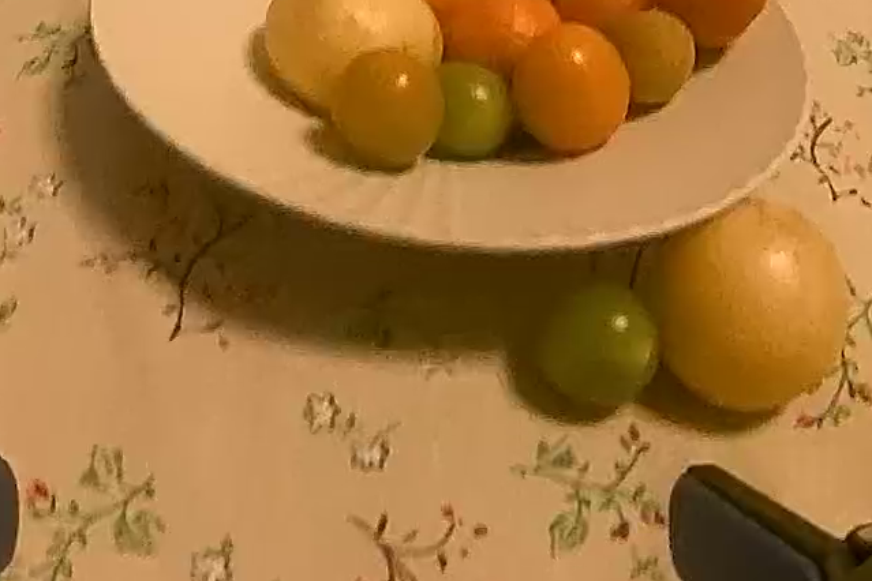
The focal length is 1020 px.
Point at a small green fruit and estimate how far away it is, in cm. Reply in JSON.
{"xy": [597, 348], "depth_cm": 22.3}
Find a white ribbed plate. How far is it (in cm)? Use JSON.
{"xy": [240, 105], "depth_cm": 26.8}
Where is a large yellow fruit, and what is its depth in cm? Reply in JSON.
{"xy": [752, 302], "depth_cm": 21.6}
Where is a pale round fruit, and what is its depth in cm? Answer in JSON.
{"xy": [347, 23], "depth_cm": 26.9}
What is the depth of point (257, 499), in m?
0.213
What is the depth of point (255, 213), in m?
0.273
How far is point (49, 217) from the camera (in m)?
0.265
